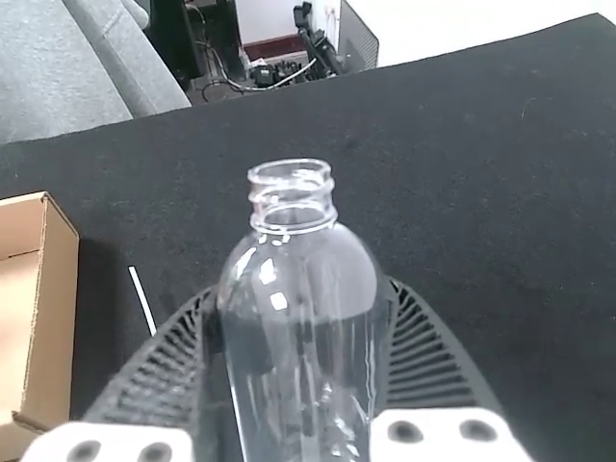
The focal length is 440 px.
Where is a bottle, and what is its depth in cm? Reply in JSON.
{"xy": [302, 298], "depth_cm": 10.3}
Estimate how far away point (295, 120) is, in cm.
37.7
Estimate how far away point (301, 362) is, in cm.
10.5
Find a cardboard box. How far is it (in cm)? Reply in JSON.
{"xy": [48, 236], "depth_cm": 27.7}
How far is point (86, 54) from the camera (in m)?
0.554
